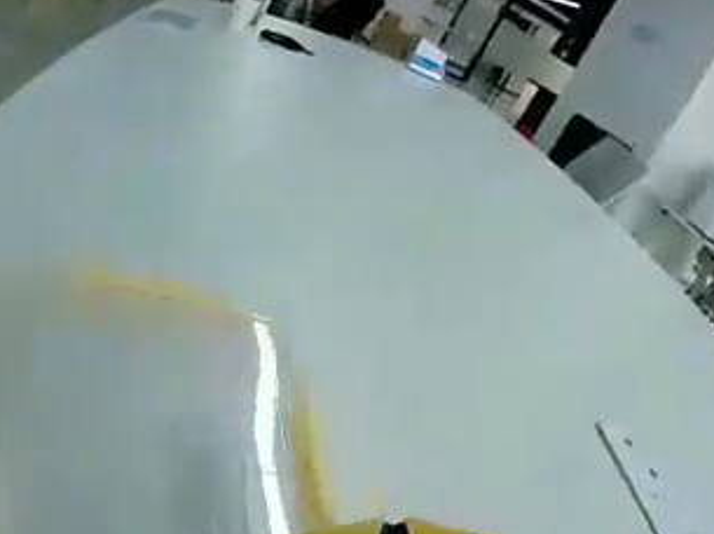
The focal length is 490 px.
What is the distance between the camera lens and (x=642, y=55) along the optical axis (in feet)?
8.72

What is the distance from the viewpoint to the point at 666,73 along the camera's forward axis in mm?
2459

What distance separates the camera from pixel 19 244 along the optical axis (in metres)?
0.24

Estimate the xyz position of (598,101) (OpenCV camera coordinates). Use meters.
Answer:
(1.600, -1.155, 2.937)

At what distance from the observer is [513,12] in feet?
15.11

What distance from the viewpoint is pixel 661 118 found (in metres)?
2.44

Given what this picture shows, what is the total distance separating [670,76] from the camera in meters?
2.43

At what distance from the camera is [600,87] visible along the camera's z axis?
2.95 m

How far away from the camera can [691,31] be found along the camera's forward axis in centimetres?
231.6

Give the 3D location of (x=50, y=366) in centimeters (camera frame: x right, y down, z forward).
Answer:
(-13.8, 4.1, 18.7)

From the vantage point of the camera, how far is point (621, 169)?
234.5cm

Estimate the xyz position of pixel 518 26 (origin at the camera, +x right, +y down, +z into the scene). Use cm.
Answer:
(165.1, -259.2, 462.0)
